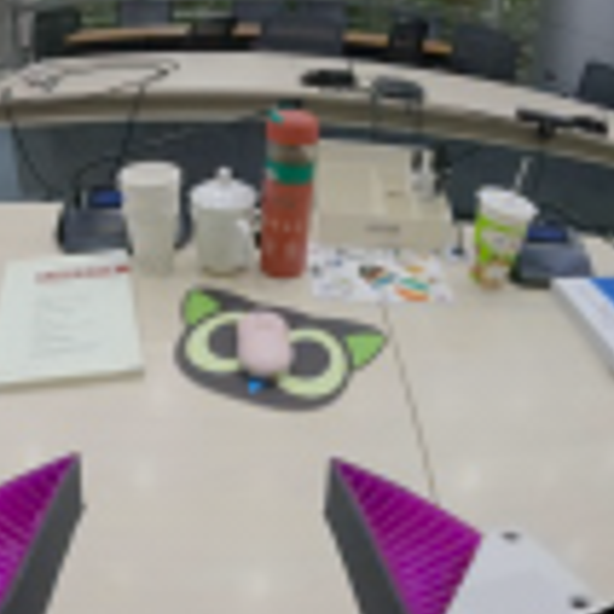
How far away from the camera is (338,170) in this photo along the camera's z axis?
0.810 m

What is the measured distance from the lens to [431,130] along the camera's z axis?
5.747 ft

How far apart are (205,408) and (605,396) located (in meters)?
0.503

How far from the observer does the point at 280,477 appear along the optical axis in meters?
0.440

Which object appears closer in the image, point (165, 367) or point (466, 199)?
point (165, 367)

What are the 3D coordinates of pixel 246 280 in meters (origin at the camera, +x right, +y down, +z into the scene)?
(-0.081, -0.035, 0.684)

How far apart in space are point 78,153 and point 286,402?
194.1 centimetres

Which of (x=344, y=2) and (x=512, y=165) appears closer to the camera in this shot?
(x=512, y=165)

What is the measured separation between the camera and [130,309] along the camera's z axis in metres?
0.591

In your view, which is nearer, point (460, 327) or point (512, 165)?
point (460, 327)

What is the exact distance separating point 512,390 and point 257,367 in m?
0.304

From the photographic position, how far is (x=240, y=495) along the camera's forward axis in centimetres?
41.9

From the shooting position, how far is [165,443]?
452mm

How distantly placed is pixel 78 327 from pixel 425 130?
154.9cm

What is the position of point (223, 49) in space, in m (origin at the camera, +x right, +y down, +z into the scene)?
(-0.439, -1.505, 2.670)

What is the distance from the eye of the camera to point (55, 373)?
48.7 centimetres

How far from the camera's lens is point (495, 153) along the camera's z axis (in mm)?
2205

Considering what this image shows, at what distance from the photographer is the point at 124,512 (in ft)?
1.260

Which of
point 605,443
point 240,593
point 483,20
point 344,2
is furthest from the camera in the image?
point 483,20

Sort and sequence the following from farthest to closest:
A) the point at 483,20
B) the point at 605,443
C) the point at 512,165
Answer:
the point at 483,20, the point at 512,165, the point at 605,443

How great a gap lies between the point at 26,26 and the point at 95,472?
5.243 meters

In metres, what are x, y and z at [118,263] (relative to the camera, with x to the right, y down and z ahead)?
(-0.260, -0.060, 0.671)

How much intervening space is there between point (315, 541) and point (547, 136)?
1.905 metres
